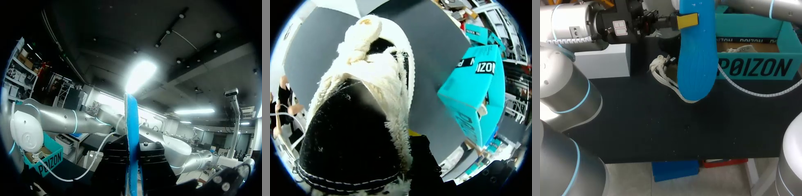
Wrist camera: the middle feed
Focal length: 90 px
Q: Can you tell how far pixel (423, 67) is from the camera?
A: 0.240 meters.
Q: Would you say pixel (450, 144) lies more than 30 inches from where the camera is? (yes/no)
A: No.
